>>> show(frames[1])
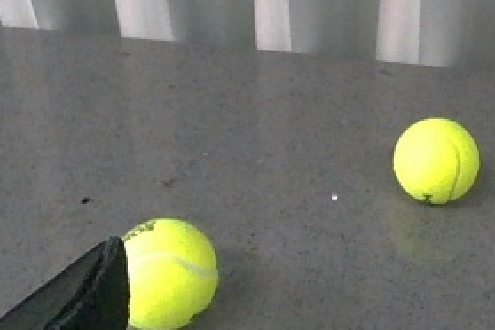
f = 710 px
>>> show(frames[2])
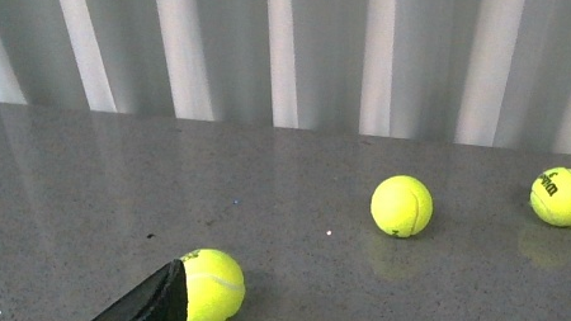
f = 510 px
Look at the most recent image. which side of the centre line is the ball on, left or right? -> right
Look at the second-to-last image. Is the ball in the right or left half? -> right
